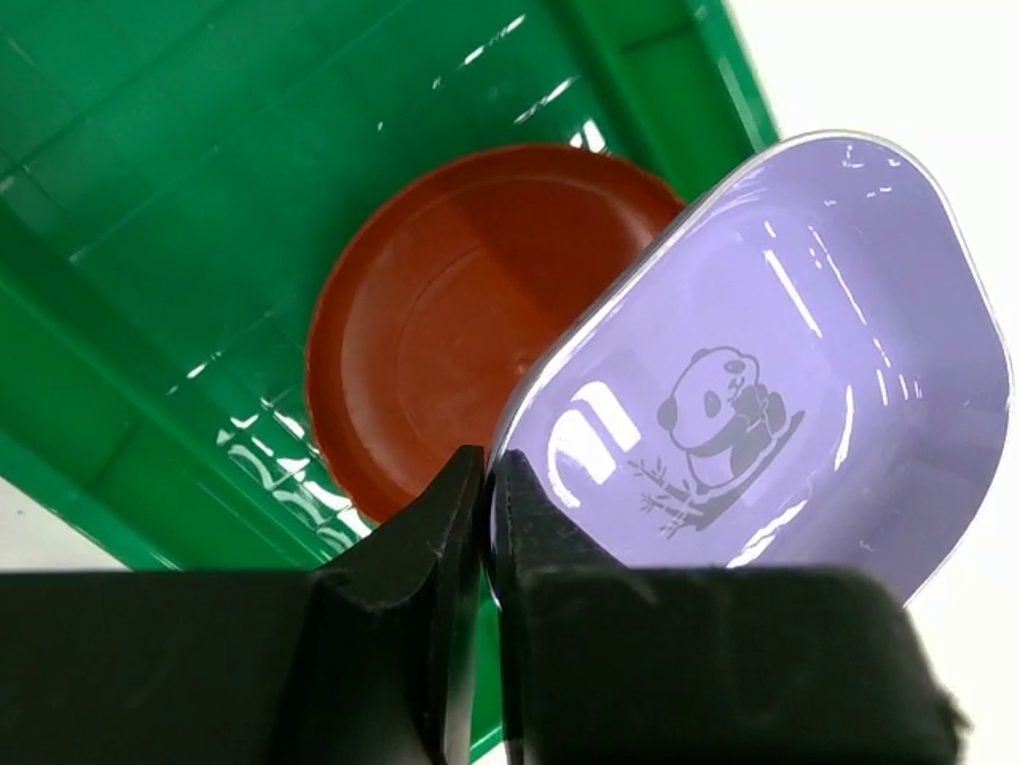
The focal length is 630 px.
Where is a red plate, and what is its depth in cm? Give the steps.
Position in the image: (423, 319)
Opposite edges: (325, 460), (578, 148)
Span in the image = √((578 − 325)² + (460 − 148)²) = 402 px
Real span ≈ 15.0 cm
Distance = focal length × real span ÷ span in the image = 630 × 15.0 ÷ 402 = 23.5 cm
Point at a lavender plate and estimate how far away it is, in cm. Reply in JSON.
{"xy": [765, 367], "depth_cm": 17.2}
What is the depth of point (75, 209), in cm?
20.7
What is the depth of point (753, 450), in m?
0.18
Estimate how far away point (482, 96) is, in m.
0.23
